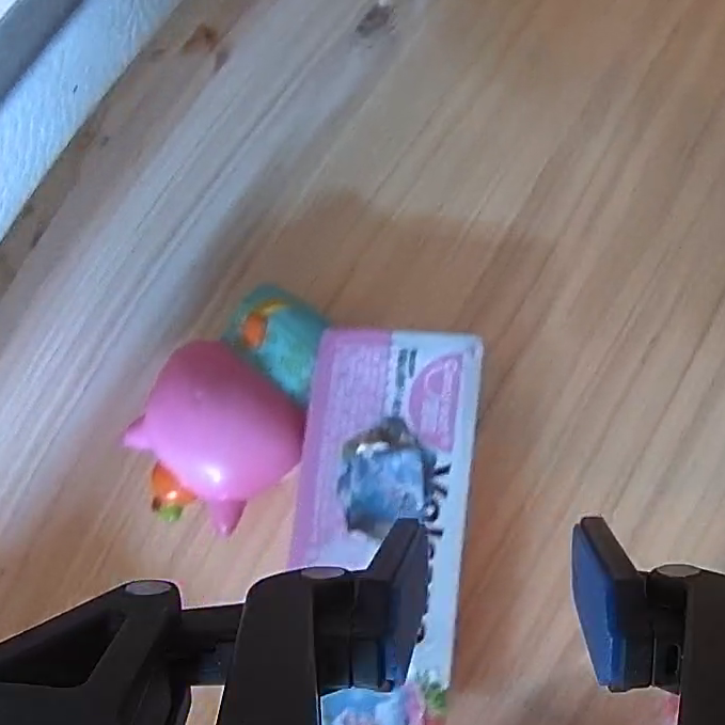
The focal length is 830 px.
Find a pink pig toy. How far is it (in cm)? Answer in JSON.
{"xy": [209, 436], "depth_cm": 20.4}
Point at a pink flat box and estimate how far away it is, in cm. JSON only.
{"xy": [404, 450], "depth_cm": 19.8}
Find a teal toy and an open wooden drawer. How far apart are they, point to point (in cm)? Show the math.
Teal toy: pixel (279, 334), depth ≈ 21.5 cm
Open wooden drawer: pixel (707, 152), depth ≈ 23.6 cm
Difference across the image ≈ 13.5 cm
Depth difference = 23.6 − 21.5 = 2.1 cm
Total distance = √(difference across the image² + depth difference²) = √(13.5² + 2.1²) = 13.7 cm
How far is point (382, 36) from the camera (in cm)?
25.6
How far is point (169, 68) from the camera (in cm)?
19.2
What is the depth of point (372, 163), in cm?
24.9
